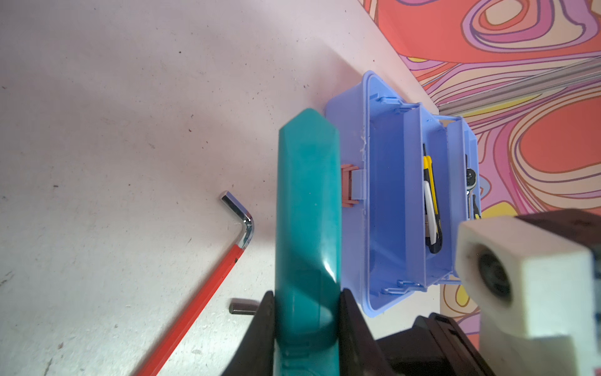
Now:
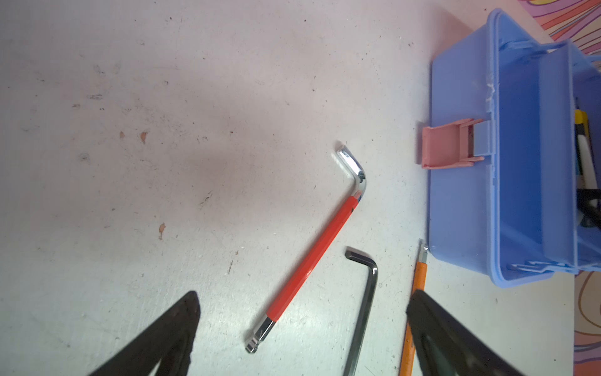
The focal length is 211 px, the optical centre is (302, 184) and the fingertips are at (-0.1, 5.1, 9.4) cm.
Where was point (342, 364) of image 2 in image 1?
out of view
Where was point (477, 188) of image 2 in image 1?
[354, 227]
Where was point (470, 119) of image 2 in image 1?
[350, 164]
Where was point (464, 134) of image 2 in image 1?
[346, 177]
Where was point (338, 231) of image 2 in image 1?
[218, 286]
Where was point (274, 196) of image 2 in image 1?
[129, 259]
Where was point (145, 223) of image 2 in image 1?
out of view
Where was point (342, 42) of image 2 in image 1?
[228, 79]
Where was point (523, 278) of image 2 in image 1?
[389, 303]
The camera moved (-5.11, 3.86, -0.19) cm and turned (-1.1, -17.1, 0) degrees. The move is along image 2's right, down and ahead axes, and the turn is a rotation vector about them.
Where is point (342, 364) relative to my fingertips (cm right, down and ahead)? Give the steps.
In image 1: out of view, so can't triangulate
Depth ~ 21.0 cm
Right of the camera ~ 4.0 cm
Down from the camera ~ 16.8 cm
From the fingertips = (right, down, depth) - fingertips = (4.0, 16.8, 21.0) - (-0.1, 5.1, 9.4) = (4.1, 11.7, 11.6) cm
Would the fingertips close on that exact spot? no
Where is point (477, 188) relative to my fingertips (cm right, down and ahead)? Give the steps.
In image 1: (354, 227)
Lens distortion: small
Without the rotation = (354, 227) rotated by (1.1, 17.1, 0) degrees = (428, 228)
Parallax in x = 428 - 477 = -49 px
Pixels from centre = 428 - 302 = 126 px
Depth = (focal length * move right - pixels from centre * move ahead) / parallax = (211 * (-5.11) - 126 * (-0.19)) / (-49) = (-1078.21 - (-23.94)) / (-49) = -1054.27 / (-49) = 21.5 cm
Right of the camera = (x - centre x) * depth / focal length = (477 - 302) * 21.5 / 211 = 17.8 cm
Down from the camera = (y - centre y) * depth / focal length = (188 - 184) * 21.5 / 211 = 0.4 cm
From the fingertips = (right, down, depth) - fingertips = (17.8, 0.4, 21.5) - (-0.1, 5.1, 9.4) = (17.9, -4.7, 12.1) cm
Would the fingertips close on that exact spot? no
